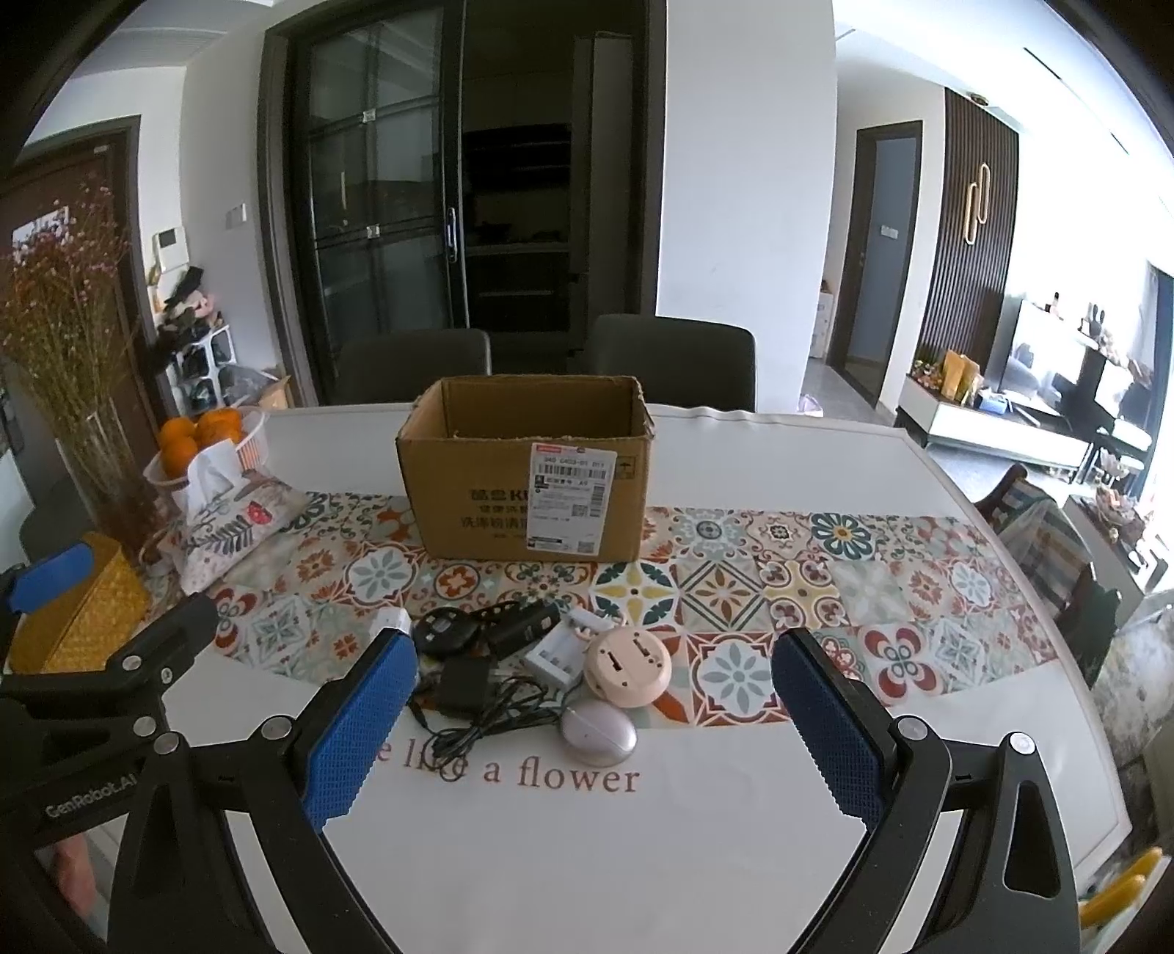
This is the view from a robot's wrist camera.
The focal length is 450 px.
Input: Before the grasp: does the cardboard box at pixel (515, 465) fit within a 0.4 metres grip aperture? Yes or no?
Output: yes
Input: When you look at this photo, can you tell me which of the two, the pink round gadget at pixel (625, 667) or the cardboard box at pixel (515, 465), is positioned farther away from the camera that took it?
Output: the cardboard box
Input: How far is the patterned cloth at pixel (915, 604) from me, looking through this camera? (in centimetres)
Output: 42.7 centimetres
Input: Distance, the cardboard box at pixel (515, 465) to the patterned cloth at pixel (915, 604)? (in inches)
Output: 18.8 inches
